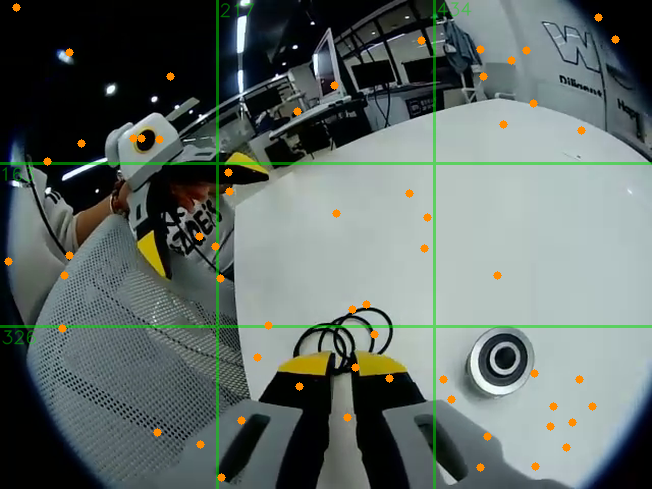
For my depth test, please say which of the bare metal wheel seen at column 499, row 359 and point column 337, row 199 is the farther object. Point column 337, row 199 lies farther out.
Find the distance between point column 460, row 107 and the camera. It's 537mm away.
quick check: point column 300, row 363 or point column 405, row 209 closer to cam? point column 300, row 363
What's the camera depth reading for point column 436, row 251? 173mm from the camera.
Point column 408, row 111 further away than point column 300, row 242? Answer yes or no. Yes.
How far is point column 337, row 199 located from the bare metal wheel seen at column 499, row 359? Looks like 275mm.
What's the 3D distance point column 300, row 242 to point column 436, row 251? Best guess: 157mm.
